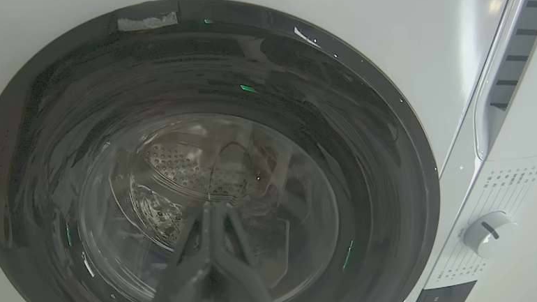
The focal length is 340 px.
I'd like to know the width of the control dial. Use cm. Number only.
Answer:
5.6
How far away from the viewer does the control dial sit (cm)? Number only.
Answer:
39.9
